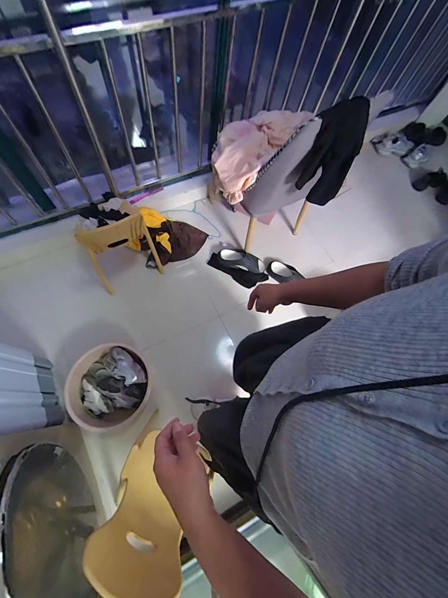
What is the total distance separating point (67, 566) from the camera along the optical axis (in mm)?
938

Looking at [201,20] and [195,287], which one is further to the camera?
[195,287]

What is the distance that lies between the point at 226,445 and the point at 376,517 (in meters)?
0.981

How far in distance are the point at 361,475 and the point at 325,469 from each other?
0.081ft

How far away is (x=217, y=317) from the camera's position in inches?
60.08

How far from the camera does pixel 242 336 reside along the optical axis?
1.496 m

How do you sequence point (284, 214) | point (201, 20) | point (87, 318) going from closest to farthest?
point (201, 20)
point (87, 318)
point (284, 214)

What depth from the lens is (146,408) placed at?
1265mm

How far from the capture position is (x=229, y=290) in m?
1.565

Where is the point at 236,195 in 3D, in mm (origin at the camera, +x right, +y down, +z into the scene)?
(57, -486, 1226)

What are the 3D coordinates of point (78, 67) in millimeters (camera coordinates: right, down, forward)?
(-1132, -1802, 1964)

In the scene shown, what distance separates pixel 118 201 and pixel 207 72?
28.43 inches

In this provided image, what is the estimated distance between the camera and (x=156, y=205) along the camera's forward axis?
1.590 meters

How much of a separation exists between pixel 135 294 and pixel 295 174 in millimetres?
993

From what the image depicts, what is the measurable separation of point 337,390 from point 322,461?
0.054 meters

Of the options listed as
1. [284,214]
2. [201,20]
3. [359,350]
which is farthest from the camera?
[284,214]

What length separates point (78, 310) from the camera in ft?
4.426

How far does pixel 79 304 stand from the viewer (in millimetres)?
1353

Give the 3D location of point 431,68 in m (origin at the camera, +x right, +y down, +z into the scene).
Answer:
(1.519, -1.699, 1.946)

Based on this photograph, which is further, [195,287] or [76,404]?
[195,287]

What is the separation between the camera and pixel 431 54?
184.7 cm

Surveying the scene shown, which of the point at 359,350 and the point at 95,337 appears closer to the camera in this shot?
the point at 359,350

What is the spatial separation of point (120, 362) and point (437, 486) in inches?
47.60
